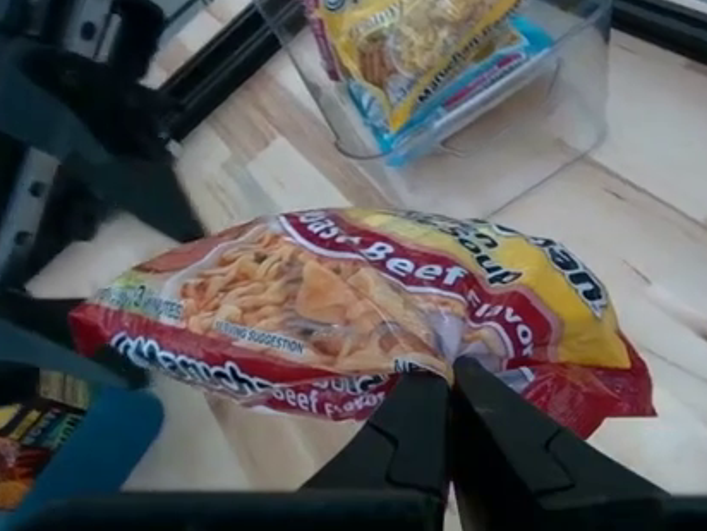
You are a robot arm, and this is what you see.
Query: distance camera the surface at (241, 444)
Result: It's about 0.376 metres away.
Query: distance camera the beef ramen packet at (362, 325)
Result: It's about 0.108 metres away.
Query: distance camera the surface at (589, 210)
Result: It's about 0.340 metres away.
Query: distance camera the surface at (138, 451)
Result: It's about 0.403 metres away.
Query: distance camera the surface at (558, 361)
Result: It's about 0.118 metres away.
